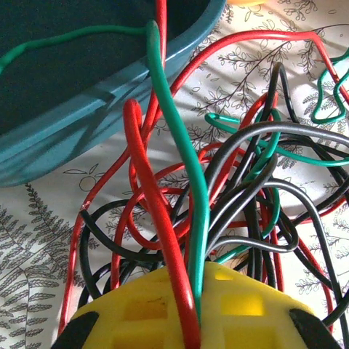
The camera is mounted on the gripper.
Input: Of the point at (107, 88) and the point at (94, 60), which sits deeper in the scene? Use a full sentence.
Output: Between the point at (107, 88) and the point at (94, 60), the object deeper in the scene is the point at (94, 60).
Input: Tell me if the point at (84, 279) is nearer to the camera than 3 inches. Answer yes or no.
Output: no
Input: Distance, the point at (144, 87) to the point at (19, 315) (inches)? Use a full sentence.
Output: In the real scene, the point at (144, 87) and the point at (19, 315) are separated by 4.6 inches, point to point.
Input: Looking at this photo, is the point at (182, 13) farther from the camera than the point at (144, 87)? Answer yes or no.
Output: yes
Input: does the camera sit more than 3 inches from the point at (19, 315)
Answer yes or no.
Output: yes
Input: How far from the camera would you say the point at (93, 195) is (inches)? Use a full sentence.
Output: The distance between the camera and the point at (93, 195) comes out to 5.6 inches.
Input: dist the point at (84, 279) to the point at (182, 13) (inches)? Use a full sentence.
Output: The point at (84, 279) and the point at (182, 13) are 5.8 inches apart.
